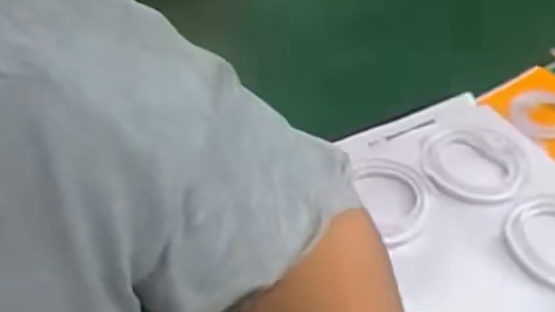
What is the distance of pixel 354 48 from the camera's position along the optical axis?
200.3cm

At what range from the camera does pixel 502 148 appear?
847 mm

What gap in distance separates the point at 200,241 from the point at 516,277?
0.547 m

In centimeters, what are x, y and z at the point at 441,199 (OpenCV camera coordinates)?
(19.7, 5.3, 78.8)

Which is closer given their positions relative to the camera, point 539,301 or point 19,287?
point 19,287

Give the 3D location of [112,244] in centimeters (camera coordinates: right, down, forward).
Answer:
(-6.3, 3.4, 25.3)

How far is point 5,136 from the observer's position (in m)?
0.204

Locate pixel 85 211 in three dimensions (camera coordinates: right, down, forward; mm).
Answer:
(-68, 20, 234)

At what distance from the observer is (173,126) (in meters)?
0.242

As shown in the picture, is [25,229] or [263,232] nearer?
[25,229]

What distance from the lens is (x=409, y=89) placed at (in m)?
2.051

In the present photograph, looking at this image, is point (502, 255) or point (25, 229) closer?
point (25, 229)

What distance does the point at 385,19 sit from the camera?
1.876 metres

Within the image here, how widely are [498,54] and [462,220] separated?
1.251 m

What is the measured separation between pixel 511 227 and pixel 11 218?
2.154ft

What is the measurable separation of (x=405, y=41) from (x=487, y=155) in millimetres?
1117

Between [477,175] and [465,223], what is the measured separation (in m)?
0.071

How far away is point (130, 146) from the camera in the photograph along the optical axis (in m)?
0.231

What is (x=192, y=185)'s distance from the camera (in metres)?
0.264

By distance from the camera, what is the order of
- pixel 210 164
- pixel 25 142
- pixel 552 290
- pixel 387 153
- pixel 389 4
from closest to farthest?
1. pixel 25 142
2. pixel 210 164
3. pixel 552 290
4. pixel 387 153
5. pixel 389 4

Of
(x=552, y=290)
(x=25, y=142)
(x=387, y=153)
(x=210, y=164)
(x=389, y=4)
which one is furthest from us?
(x=389, y=4)

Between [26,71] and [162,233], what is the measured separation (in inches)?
3.77

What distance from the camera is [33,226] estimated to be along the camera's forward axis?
8.88 inches
